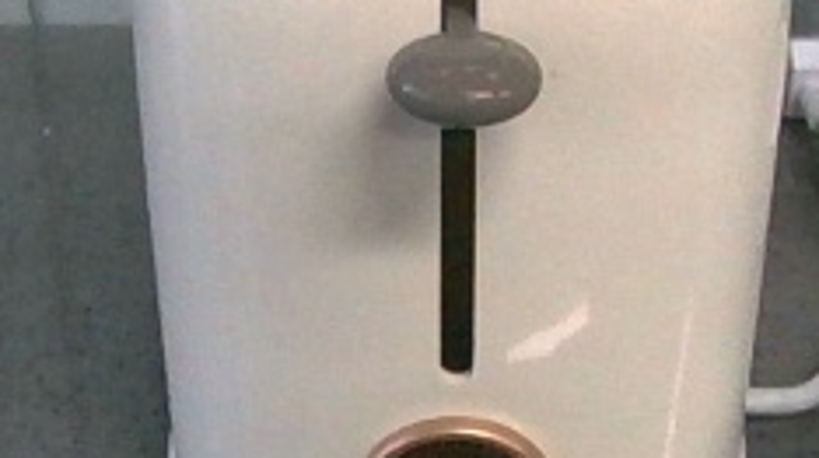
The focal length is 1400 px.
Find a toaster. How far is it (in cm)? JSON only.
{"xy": [460, 61], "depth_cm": 21.8}
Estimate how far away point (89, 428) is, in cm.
36.9
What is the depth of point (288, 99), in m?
0.242
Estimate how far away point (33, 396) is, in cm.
38.0
